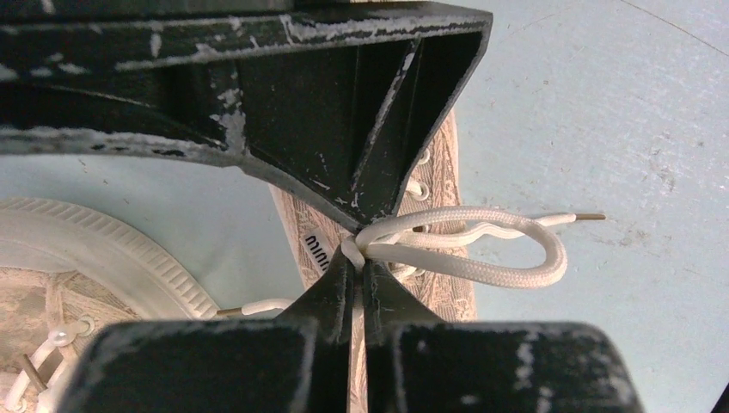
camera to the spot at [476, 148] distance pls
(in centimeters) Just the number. 21.1
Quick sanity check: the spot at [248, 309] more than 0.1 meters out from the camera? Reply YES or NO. YES.
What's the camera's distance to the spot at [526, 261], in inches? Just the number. 8.7
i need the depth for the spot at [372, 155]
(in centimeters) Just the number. 10.3
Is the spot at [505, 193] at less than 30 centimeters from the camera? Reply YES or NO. YES.
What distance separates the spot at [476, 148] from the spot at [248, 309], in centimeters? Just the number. 16.5
